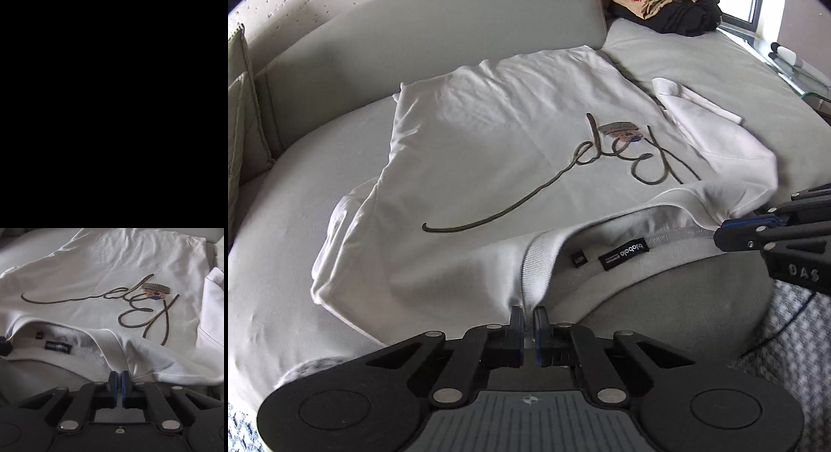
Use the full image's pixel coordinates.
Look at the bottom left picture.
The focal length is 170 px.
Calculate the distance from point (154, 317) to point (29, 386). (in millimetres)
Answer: Somewhere around 190 mm.
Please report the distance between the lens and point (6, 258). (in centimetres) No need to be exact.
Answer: I'd estimate 47 cm.
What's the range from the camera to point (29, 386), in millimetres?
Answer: 180 mm, roughly.
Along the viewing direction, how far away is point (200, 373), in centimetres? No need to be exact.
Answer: Around 15 cm.
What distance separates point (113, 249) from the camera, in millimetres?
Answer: The depth is 406 mm.
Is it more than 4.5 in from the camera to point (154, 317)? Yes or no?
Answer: yes
